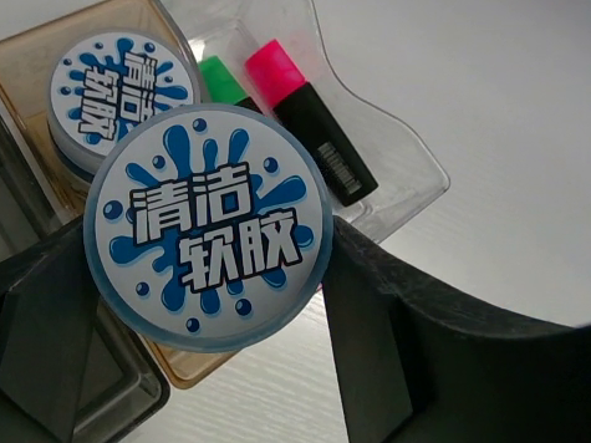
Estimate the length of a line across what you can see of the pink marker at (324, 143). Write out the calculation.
True size ≈ 10.5 cm
Edges: (255, 51), (365, 196)
Apparent size = sqrt((365 - 255)^2 + (196 - 51)^2) = 182 px
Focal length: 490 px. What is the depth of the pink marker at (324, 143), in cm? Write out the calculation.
Distance = focal length * true size / apparent size = 490 * 10.5 / 182 = 28.3 cm
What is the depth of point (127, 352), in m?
0.23
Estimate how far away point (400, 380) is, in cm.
7.6
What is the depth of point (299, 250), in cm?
11.9
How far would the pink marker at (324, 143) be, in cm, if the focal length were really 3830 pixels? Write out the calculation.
Distance = focal length * true size / apparent size = 3830 * 10.5 / 182 = 221.0 cm
